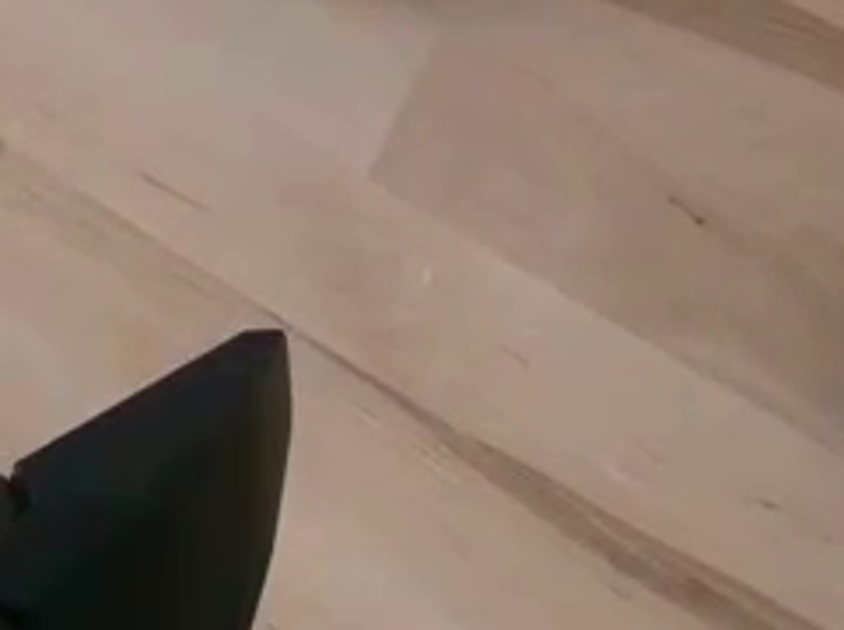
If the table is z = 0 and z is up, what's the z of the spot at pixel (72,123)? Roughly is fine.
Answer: About 0 mm.
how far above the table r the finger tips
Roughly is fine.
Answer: About 186 mm.
